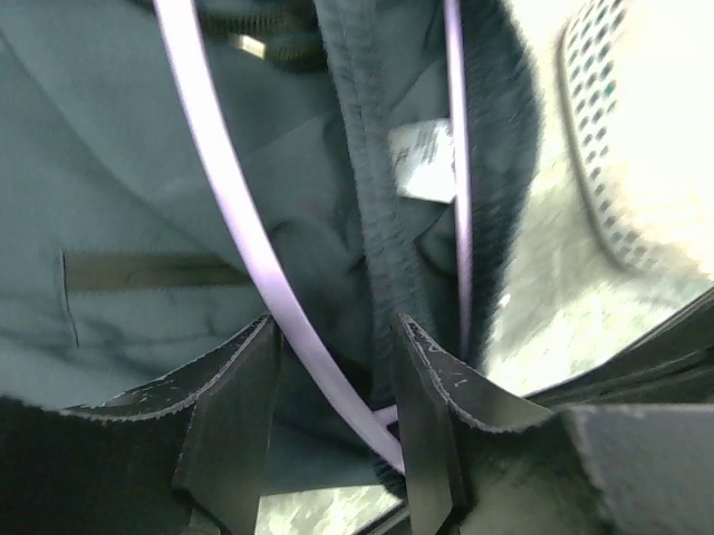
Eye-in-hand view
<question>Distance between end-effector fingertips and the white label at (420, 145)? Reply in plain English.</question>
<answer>Straight-line range from the fingertips to the white label at (420, 145): 9.7 centimeters.</answer>
